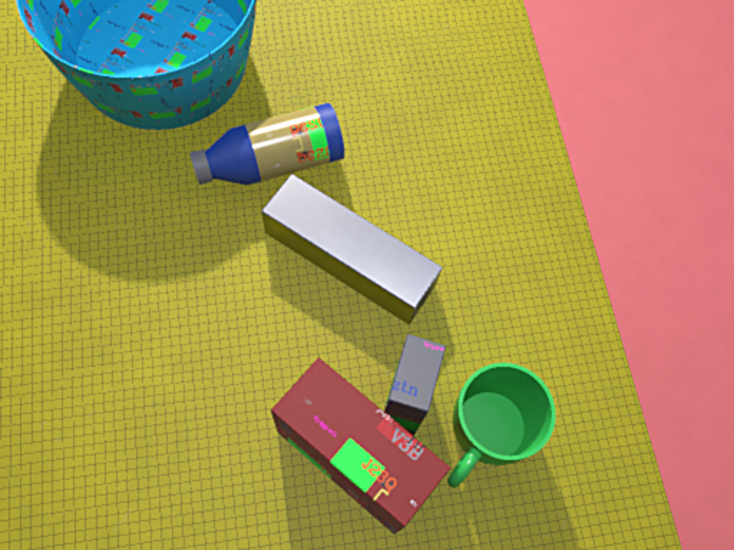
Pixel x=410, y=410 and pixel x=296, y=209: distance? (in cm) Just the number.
20.9
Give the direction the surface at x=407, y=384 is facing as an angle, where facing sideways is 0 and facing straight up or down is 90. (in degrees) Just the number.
90
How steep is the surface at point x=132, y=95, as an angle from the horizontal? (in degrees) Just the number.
82
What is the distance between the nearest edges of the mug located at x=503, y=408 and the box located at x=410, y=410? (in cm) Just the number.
2.2
